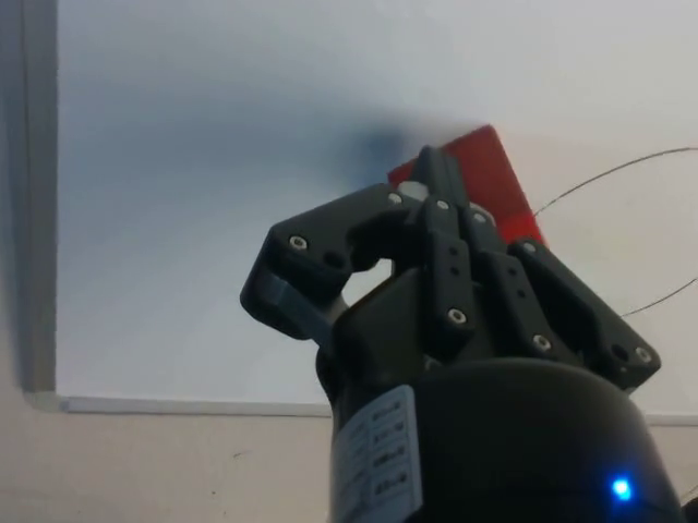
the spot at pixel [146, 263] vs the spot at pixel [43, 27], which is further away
I think the spot at pixel [146, 263].

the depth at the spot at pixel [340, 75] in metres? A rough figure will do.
Approximately 0.25 m.

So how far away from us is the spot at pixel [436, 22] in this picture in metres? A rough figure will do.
I'd say 0.24 m.

